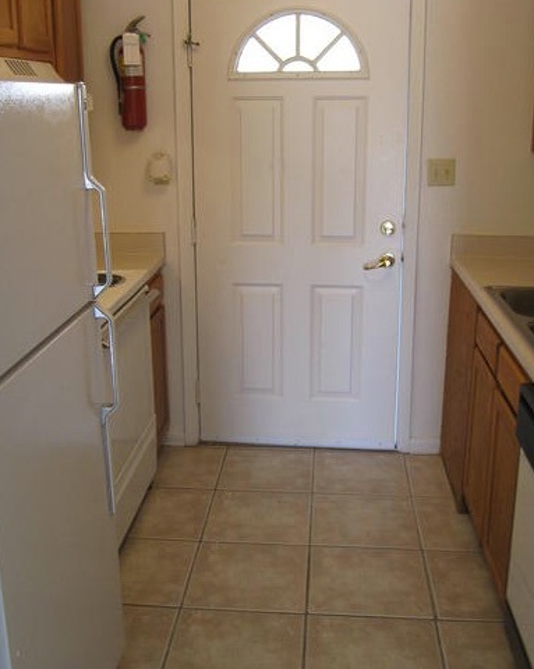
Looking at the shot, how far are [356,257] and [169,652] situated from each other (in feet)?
5.71

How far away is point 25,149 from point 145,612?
5.18 feet

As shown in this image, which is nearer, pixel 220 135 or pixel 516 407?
pixel 516 407

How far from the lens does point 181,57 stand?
3122 mm

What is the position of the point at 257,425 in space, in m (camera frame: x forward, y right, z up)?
(3.57, -0.05, -0.42)

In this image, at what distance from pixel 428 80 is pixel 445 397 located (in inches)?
52.2

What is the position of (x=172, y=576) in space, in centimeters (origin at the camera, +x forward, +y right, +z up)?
(264, -32, -81)

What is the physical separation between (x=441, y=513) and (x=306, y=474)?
0.60 m

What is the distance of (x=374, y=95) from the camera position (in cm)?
311

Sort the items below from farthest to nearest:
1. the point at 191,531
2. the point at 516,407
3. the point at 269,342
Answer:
the point at 269,342
the point at 191,531
the point at 516,407

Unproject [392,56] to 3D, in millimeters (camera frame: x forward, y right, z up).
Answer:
(3071, 507, 1123)

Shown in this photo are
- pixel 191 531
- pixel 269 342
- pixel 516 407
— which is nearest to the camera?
pixel 516 407

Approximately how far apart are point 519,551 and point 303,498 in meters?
1.19

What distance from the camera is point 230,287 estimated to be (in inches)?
134

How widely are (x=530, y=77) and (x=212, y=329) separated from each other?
169 centimetres

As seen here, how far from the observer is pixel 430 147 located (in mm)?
3145

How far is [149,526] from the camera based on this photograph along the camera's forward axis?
9.66ft

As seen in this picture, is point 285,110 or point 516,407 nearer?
point 516,407

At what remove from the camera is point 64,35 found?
2.85 m

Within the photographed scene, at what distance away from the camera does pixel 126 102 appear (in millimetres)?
3095

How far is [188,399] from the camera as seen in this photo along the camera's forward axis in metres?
3.55

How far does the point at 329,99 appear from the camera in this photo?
10.3 feet

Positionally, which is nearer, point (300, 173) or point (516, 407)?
point (516, 407)
